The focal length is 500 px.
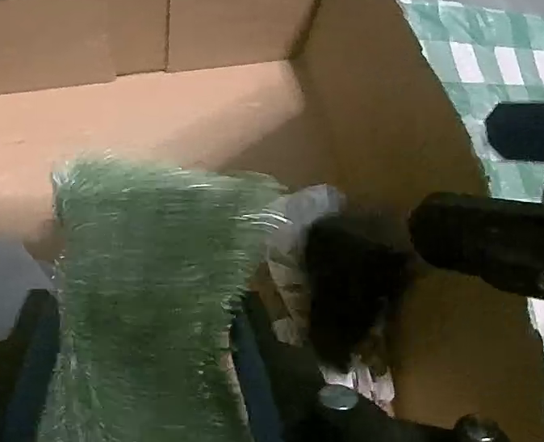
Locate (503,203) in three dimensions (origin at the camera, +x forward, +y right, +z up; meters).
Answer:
(0.102, 0.052, 0.003)

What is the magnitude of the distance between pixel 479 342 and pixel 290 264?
0.096 meters

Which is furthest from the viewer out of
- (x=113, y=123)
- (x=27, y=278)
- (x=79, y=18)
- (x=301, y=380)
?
(x=113, y=123)

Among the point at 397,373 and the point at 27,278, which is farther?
the point at 397,373

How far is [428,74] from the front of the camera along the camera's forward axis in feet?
0.657

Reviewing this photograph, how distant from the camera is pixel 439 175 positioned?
208 mm

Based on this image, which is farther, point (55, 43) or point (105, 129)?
point (105, 129)

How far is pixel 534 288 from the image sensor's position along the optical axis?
9.0cm

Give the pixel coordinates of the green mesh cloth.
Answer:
[156, 317]

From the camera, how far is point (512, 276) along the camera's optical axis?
9.3 centimetres

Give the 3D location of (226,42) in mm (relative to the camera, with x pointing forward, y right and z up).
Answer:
(285, -25, 107)

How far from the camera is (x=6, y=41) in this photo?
0.744ft

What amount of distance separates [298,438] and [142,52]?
25.0 centimetres

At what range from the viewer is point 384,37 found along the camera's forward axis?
0.735ft

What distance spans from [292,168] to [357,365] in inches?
4.90

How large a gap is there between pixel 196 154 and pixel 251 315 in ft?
0.618

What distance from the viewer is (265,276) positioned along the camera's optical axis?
9.43 inches

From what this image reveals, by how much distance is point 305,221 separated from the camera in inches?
9.19
